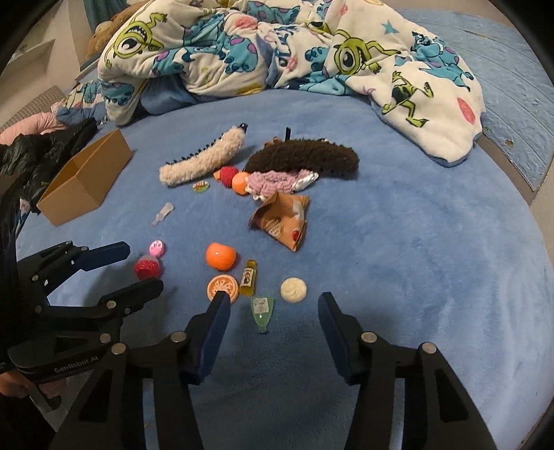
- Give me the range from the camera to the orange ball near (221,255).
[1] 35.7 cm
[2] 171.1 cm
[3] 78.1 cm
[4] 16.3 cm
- 4
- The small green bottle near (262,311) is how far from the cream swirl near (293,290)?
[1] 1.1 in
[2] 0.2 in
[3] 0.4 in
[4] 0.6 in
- 1
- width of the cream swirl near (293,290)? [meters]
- 0.020 m
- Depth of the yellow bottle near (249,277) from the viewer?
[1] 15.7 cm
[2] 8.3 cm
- 1
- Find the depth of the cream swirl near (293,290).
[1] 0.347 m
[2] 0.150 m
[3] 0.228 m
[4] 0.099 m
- 2
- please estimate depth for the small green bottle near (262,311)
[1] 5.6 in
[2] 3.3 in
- 1
